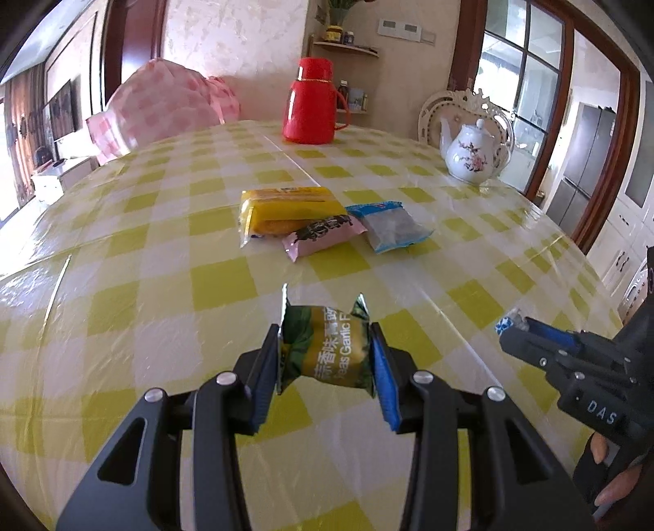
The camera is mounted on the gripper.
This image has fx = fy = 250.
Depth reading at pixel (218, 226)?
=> Roughly 26.9 centimetres.
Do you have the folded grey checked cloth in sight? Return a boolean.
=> False
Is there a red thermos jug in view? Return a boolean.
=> True
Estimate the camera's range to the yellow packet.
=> Roughly 24.4 centimetres.
